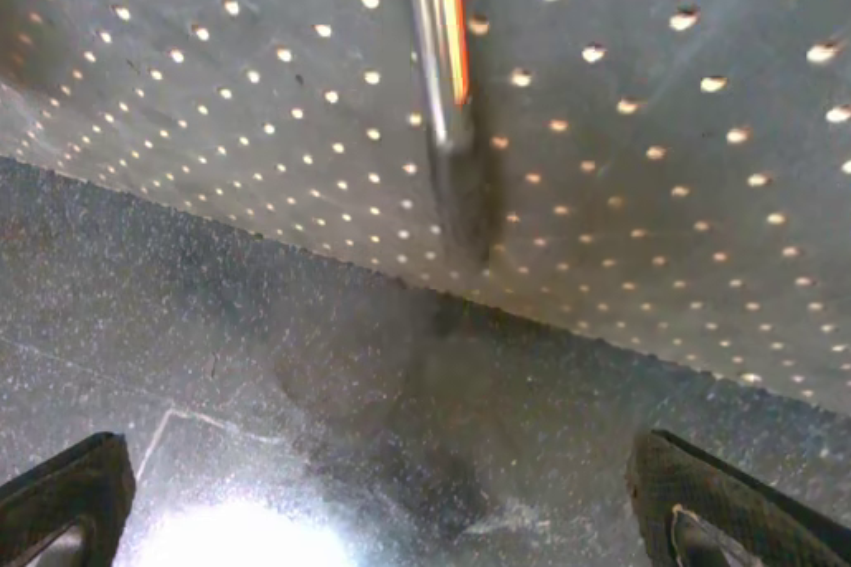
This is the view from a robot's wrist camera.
I want to know the distance between the gripper fingertips and the pegboard @ (x=714, y=220). [centimetres]

About 12.5cm straight-line.

